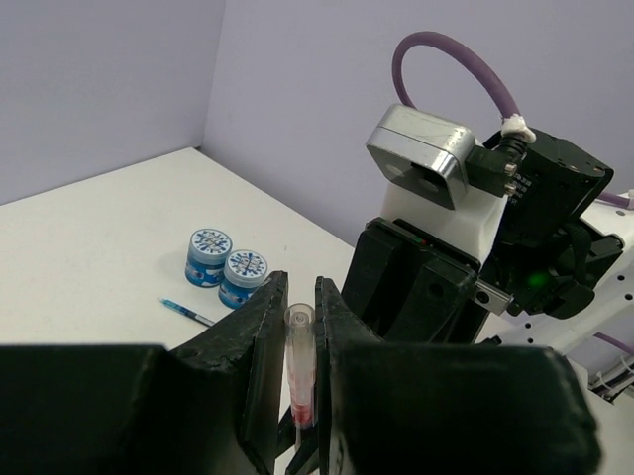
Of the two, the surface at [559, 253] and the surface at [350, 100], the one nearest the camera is the surface at [559, 253].
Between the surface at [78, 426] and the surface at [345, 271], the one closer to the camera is the surface at [78, 426].
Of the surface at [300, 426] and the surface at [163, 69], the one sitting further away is the surface at [163, 69].
